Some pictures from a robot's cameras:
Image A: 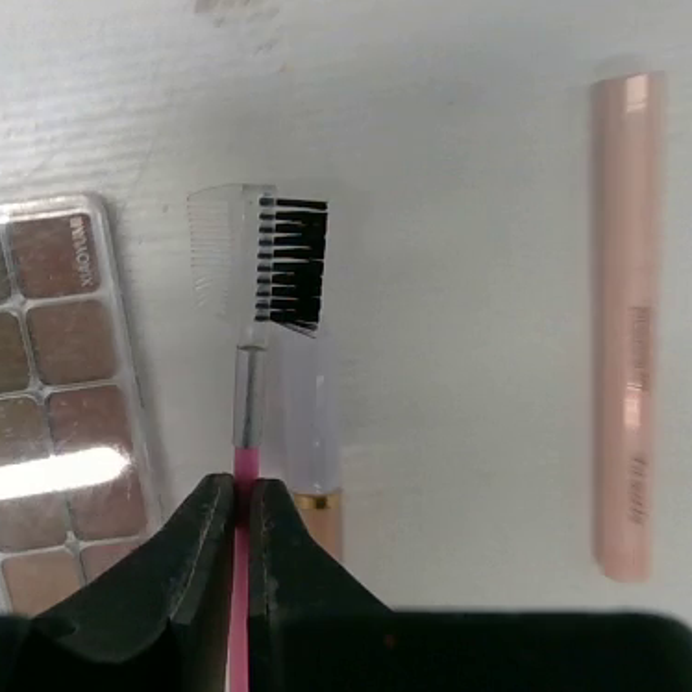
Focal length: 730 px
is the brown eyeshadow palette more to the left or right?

left

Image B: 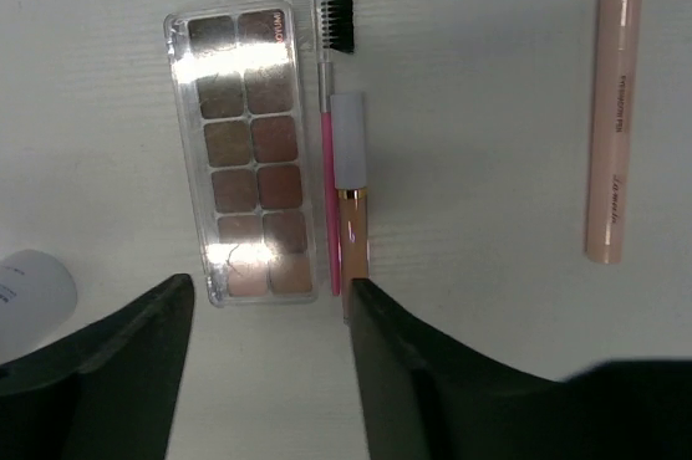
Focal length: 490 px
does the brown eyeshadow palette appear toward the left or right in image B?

left

